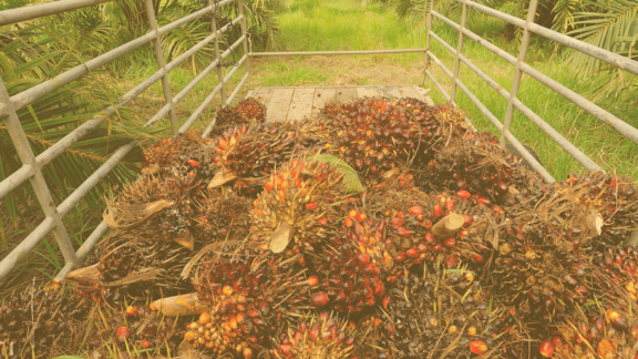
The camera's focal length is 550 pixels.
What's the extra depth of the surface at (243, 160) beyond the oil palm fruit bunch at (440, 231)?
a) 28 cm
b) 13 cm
a) 28 cm
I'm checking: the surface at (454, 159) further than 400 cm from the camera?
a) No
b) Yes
a) No
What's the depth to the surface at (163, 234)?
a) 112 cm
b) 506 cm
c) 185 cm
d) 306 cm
c) 185 cm
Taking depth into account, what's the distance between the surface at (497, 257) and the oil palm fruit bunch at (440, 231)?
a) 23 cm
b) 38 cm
a) 23 cm
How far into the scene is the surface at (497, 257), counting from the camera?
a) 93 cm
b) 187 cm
b) 187 cm
